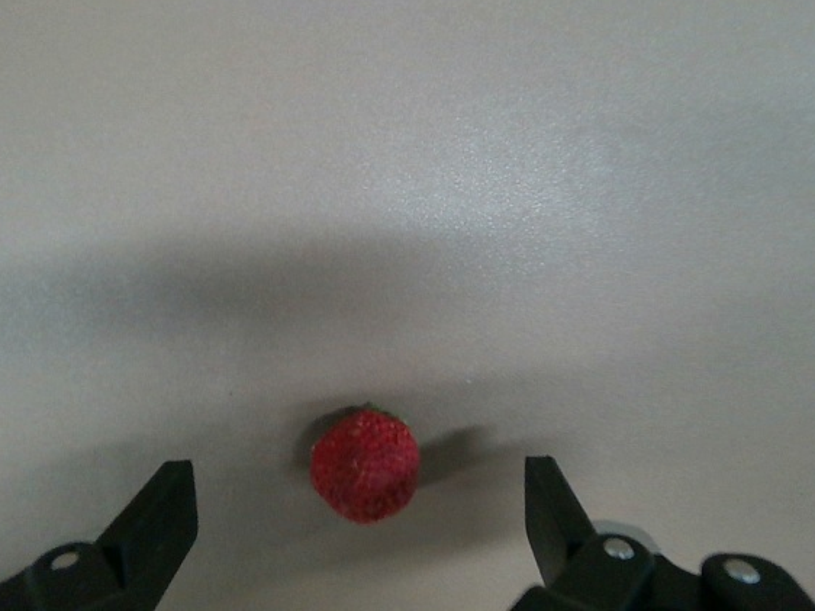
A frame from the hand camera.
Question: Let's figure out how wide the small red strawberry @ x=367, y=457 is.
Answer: It's about 3.1 cm across.

